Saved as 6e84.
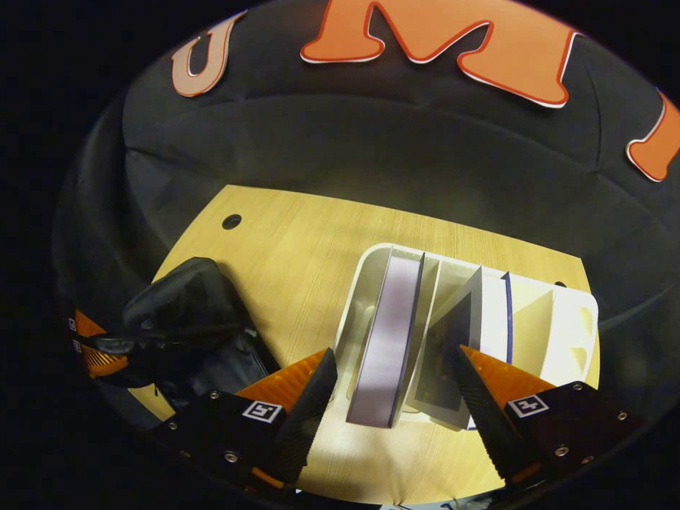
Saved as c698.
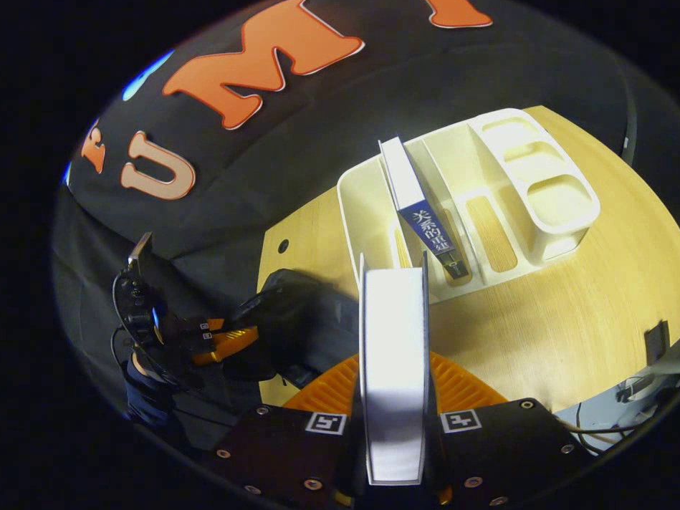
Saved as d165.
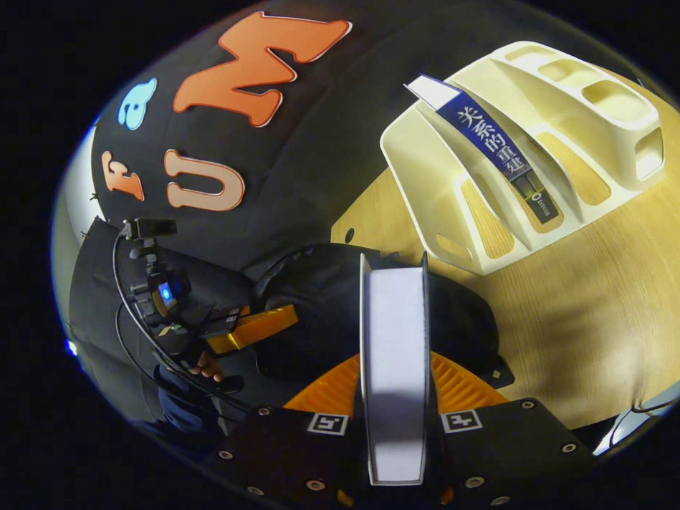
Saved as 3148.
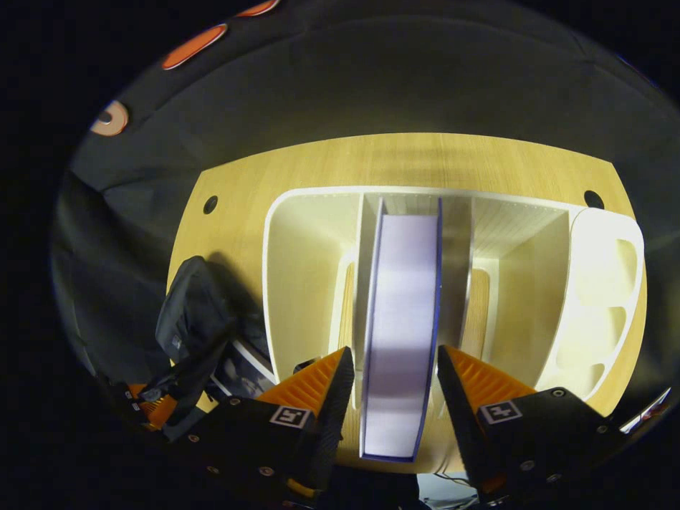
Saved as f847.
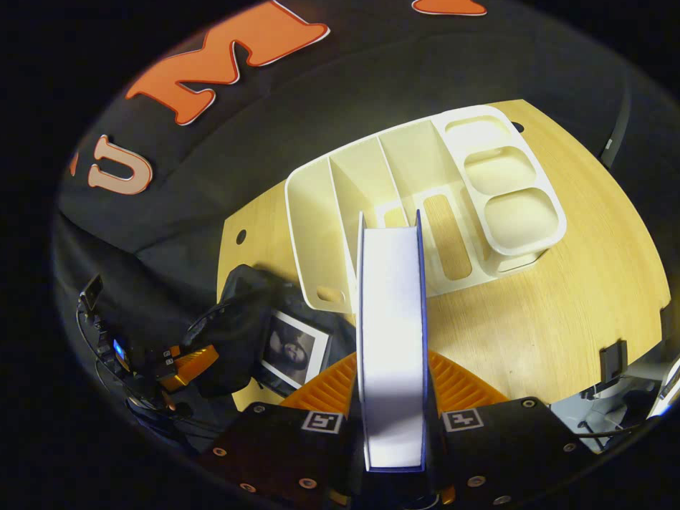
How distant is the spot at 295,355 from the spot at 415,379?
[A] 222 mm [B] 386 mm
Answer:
[B]
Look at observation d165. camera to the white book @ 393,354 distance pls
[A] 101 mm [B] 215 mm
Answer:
[A]
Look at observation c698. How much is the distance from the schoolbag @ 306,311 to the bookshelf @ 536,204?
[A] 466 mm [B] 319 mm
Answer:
[A]
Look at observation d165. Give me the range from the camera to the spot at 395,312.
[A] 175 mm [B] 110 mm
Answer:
[B]
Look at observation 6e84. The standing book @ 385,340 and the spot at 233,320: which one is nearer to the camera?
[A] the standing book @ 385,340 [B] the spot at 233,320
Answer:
[A]
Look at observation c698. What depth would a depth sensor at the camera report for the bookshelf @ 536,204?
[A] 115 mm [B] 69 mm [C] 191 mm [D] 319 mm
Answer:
[C]
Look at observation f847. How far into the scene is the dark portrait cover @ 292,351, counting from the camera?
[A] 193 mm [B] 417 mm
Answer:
[B]
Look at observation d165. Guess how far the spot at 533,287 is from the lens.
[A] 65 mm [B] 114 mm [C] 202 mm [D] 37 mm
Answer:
[C]
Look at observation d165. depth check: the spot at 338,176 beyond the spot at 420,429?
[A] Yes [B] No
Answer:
[A]
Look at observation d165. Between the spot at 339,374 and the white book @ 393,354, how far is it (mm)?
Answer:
34 mm
